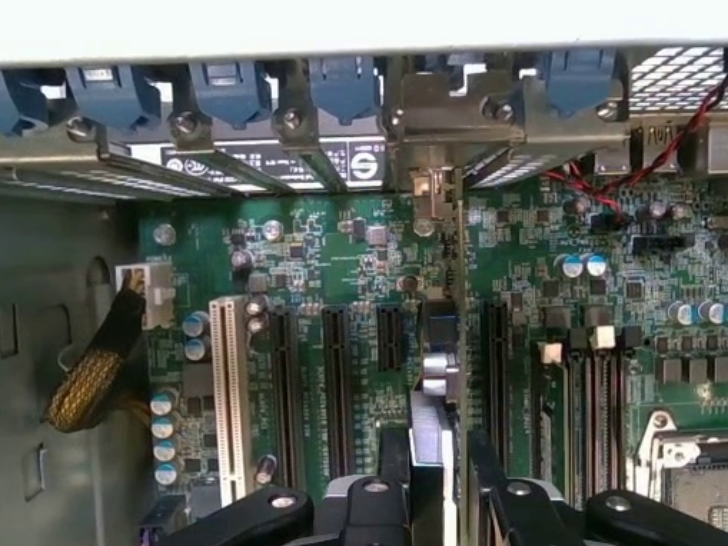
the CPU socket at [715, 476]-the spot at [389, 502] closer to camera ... the spot at [389, 502]
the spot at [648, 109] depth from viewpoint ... 169 millimetres
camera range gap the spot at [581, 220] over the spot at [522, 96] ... 110 millimetres
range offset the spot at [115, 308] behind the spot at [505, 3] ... 107 millimetres
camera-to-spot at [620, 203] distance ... 213 millimetres
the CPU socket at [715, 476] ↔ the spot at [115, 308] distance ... 233 millimetres
